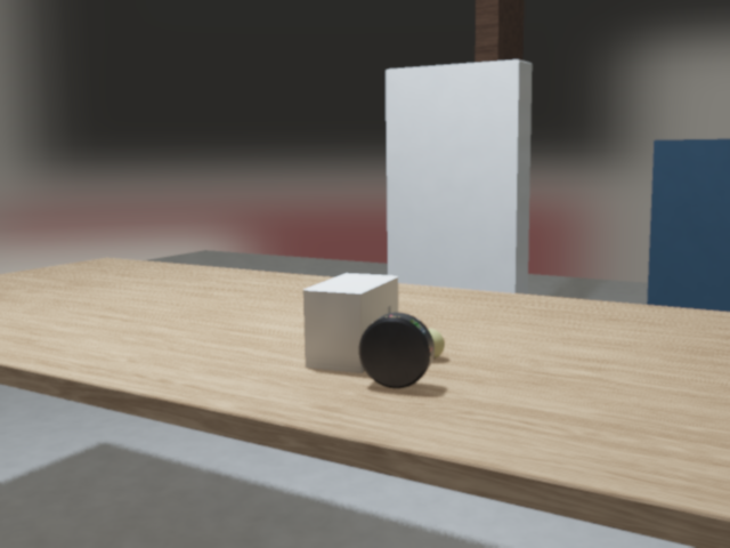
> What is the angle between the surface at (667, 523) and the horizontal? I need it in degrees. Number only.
90
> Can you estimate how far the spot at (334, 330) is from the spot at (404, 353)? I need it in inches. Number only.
5
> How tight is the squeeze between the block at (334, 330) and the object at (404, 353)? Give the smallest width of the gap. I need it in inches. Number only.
1
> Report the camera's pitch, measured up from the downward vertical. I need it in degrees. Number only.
81
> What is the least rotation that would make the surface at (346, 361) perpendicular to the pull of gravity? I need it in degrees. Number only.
90
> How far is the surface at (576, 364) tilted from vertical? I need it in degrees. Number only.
90
